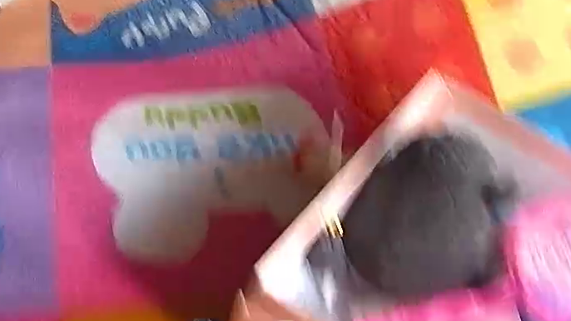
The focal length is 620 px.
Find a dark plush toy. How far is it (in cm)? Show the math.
Position in the image: (424, 221)
Endpoints: (411, 140), (442, 291)
Apparent size = √((442 - 411)² + (291 - 140)²) = 154 px
Actual size ≈ 7.3 cm
Distance = focal length × actual size / apparent size = 620 × 7.3 / 154 = 29.4 cm
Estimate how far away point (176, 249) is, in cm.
32.2
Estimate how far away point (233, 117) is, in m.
0.40
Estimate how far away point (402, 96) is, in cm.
39.8
